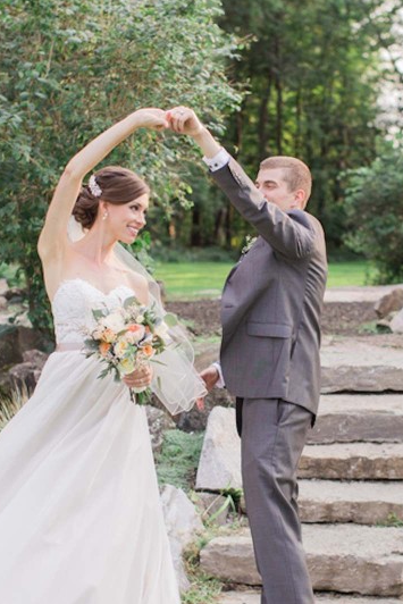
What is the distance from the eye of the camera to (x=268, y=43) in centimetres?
2883

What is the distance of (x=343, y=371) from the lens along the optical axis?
6.99 metres

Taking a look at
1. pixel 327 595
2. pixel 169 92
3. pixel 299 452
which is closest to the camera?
pixel 299 452

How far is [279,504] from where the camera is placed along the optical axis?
161 inches

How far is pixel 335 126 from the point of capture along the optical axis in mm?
30746

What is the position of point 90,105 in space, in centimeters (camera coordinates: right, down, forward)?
(-70, -124, 710)

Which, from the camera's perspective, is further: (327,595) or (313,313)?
(327,595)

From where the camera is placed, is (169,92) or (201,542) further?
(169,92)

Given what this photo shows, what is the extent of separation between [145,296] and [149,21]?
2.91 meters

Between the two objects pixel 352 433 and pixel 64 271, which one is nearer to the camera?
pixel 64 271

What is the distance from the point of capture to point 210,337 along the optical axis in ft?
26.9

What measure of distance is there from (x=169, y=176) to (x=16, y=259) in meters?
1.16

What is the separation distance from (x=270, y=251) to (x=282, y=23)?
81.7 ft

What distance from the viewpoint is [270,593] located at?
4.07 m

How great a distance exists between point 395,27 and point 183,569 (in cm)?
2568

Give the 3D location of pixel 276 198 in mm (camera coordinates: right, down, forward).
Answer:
(281, -390, 4220)

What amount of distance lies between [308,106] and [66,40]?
975 inches

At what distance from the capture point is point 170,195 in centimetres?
801

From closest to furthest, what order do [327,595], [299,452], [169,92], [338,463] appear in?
[299,452] → [327,595] → [338,463] → [169,92]

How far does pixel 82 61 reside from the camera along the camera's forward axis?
702 centimetres

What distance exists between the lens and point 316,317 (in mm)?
4254

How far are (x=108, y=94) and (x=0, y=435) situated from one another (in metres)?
3.42

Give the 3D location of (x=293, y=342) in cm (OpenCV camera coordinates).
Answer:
(34, 15, 417)
